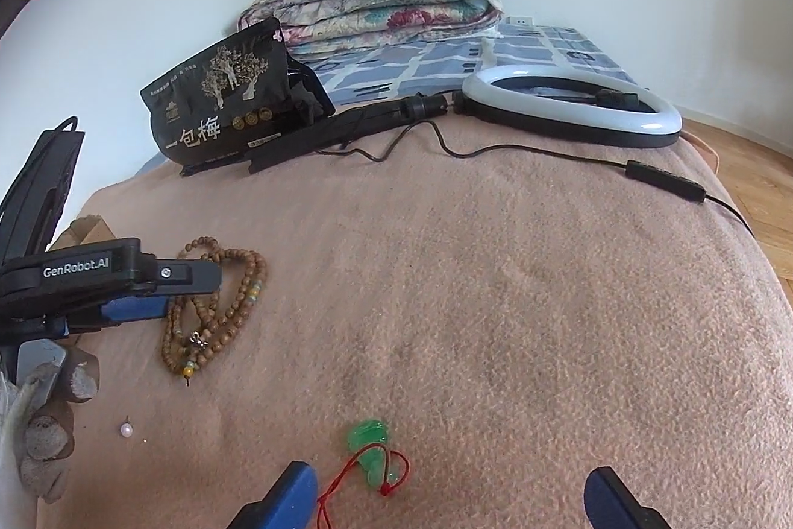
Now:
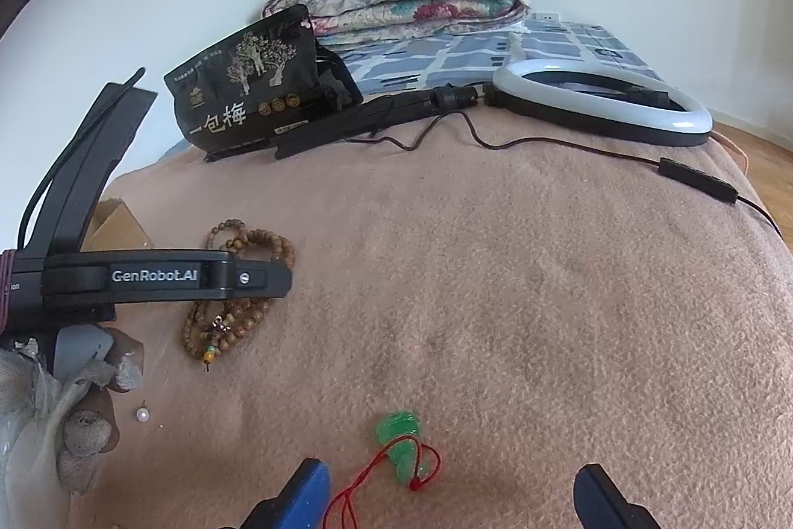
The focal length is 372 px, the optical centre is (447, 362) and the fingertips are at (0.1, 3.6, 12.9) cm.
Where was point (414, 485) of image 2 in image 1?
[385, 490]
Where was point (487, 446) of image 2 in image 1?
[453, 451]
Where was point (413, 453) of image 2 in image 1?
[382, 459]
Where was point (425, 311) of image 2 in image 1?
[393, 322]
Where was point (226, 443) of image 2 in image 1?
[206, 455]
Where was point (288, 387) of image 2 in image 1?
[263, 399]
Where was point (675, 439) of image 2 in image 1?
[640, 438]
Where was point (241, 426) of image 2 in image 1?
[220, 438]
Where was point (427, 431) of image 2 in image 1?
[396, 438]
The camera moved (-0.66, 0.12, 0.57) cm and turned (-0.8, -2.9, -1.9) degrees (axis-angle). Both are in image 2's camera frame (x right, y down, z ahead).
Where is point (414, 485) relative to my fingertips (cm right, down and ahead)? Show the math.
Same point in image 1: (385, 490)
Lens distortion: too large to triangulate
Depth by eye ~ 13.2 cm
Right of the camera ~ -1.2 cm
Down from the camera ~ 4.6 cm
Offset = (right, down, depth) - fingertips = (-1.2, 4.6, 13.2) - (0.1, 3.6, 12.9) = (-1.3, 1.0, 0.3) cm
Between the fingers? yes
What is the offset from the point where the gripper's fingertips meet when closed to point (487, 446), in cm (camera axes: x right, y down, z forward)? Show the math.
Same point in image 1: (453, 451)
Lens distortion: small
Corrected for the turn = (453, 451) rotated by (0.8, 2.9, 1.9) degrees = (469, 446)
Disparity in x = 469 - 487 = -18 px
Pixels from centre = 469 - 447 = 22 px
Depth = (focal length * move right - pixels from centre * move ahead) / disparity = (372 * (-0.66) - 22 * 0.57) / (-18) = (-245.52 - 12.54) / (-18) = -258.06 / (-18) = 14.3 cm
Right of the camera = (x - centre x) * depth / focal length = (487 - 447) * 14.3 / 372 = 1.5 cm
Down from the camera = (y - centre y) * depth / focal length = (446 - 362) * 14.3 / 372 = 3.2 cm
Offset = (right, down, depth) - fingertips = (1.5, 3.2, 14.3) - (0.1, 3.6, 12.9) = (1.4, -0.4, 1.4) cm
Between the fingers? maybe
